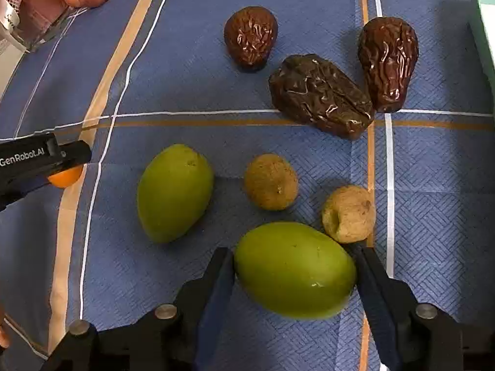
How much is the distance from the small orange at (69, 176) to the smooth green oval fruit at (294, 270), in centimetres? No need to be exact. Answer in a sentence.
The direct distance between the small orange at (69, 176) and the smooth green oval fruit at (294, 270) works out to 20 cm.
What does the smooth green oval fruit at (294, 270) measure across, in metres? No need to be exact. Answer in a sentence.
From the image, the width of the smooth green oval fruit at (294, 270) is estimated at 0.05 m.
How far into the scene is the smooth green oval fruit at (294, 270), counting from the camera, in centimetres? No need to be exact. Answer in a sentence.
The smooth green oval fruit at (294, 270) is at a depth of 10 cm.
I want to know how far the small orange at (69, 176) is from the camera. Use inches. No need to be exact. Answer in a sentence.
The depth of the small orange at (69, 176) is 7 in.
